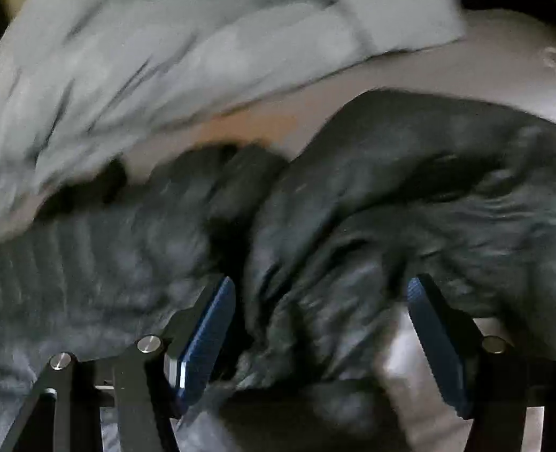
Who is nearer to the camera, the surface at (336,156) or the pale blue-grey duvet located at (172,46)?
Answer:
the surface at (336,156)
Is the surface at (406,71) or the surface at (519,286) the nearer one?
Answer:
the surface at (519,286)
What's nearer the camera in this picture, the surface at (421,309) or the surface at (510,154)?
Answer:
the surface at (421,309)
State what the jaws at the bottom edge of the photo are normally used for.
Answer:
They are normally used for grasping and moving objects.
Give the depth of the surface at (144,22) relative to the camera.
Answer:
roughly 0.356 metres
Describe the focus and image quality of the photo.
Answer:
The image is soft and somewhat blurry, with little fine detail visible.
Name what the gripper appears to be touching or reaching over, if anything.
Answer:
dark crumpled fabric
